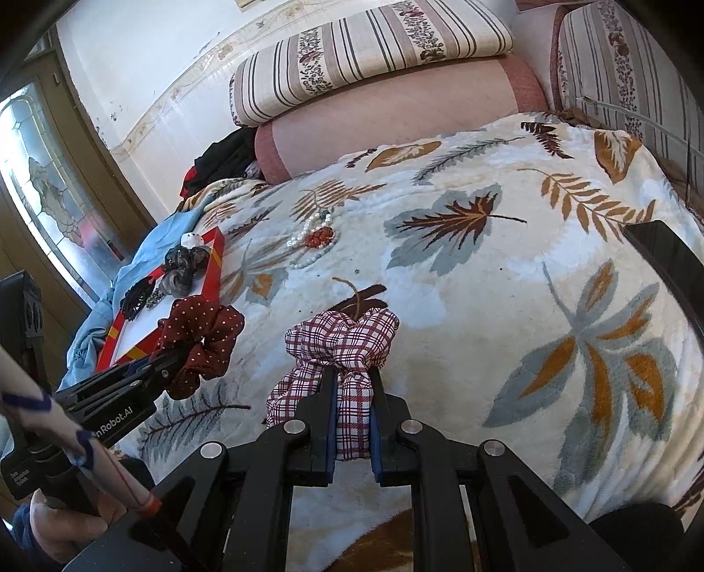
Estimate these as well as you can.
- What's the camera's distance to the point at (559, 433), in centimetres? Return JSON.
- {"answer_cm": 9.5}
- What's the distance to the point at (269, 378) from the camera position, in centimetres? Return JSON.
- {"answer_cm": 19.4}
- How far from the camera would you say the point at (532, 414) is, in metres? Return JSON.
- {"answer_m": 0.109}
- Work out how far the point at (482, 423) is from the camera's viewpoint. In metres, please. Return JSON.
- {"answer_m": 0.120}
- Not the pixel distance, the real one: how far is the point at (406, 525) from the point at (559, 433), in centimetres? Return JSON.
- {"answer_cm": 9.2}
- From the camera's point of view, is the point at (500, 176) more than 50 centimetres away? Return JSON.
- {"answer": false}
